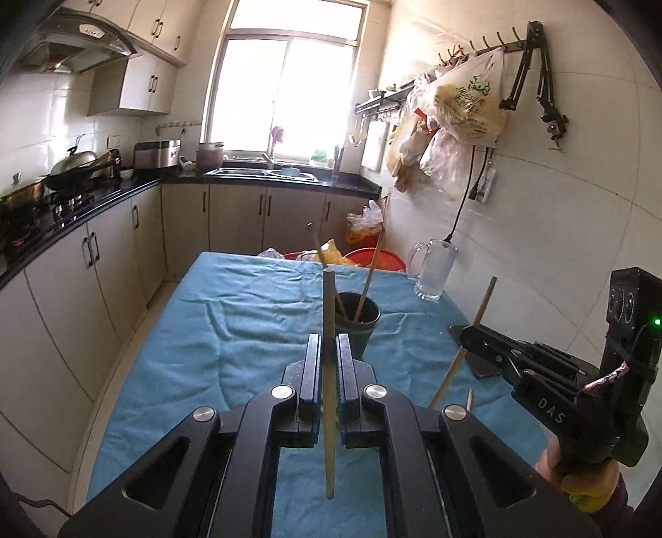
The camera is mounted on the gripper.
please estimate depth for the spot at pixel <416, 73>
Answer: 0.79 metres
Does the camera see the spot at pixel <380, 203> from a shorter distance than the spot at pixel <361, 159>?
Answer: yes
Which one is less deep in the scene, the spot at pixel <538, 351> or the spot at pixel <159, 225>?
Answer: the spot at pixel <538, 351>
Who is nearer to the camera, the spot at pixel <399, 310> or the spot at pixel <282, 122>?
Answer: the spot at pixel <399, 310>
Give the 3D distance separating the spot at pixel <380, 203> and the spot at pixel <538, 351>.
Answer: 1.47 metres
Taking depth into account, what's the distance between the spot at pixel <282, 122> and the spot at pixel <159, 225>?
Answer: 1.24 metres
